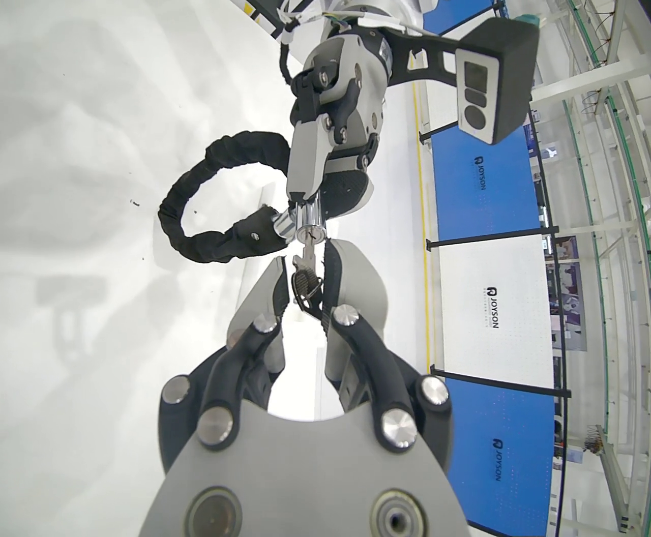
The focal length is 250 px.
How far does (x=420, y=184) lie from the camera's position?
283.8cm

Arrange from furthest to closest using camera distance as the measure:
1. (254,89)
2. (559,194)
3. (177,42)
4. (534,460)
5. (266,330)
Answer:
(559,194)
(534,460)
(254,89)
(177,42)
(266,330)

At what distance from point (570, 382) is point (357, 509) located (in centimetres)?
328.3

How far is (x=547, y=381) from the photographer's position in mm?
1916

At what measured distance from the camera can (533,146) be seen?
7.421 feet

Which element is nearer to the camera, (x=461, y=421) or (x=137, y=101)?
(x=137, y=101)

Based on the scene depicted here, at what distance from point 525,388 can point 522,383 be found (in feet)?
0.162

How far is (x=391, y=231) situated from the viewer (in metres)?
2.193

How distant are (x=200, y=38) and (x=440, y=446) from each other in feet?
2.039

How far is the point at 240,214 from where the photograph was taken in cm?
45.1

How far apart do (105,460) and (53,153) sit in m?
0.390

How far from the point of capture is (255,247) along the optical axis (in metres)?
0.186

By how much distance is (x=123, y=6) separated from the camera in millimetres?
324

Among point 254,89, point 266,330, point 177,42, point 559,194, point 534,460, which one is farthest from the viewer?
point 559,194

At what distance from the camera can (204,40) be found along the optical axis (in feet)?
1.381

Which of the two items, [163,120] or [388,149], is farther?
[388,149]

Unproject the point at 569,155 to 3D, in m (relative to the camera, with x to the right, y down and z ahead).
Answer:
(2.903, -1.165, 2.505)

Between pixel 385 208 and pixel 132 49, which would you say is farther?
pixel 385 208

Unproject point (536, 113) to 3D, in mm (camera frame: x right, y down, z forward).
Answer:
(2741, -1791, 2752)

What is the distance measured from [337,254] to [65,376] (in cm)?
37.4

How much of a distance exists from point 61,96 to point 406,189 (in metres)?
2.606

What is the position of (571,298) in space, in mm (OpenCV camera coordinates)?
(2470, 402, 2147)

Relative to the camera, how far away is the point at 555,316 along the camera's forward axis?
2.010 meters
